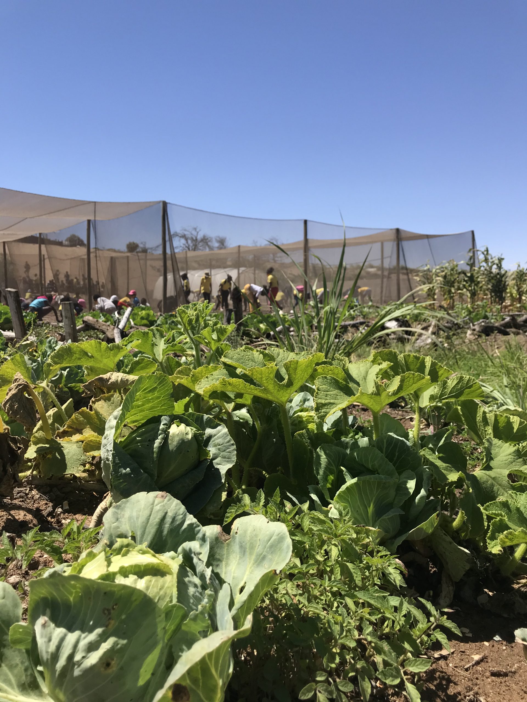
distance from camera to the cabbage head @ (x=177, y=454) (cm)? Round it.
191 centimetres
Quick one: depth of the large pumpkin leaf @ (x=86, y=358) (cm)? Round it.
225 centimetres
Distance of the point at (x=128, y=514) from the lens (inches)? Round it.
68 inches
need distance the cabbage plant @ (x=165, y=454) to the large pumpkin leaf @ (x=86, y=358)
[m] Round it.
0.58 metres
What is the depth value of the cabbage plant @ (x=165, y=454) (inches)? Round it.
75 inches
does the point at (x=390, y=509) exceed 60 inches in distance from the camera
yep
